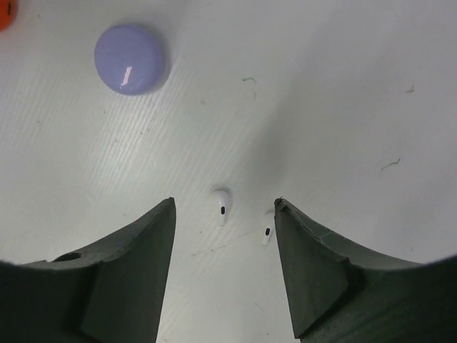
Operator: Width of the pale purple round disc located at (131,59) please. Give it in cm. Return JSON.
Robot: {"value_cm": 5.2}
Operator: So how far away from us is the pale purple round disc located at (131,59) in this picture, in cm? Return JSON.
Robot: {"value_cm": 19.6}
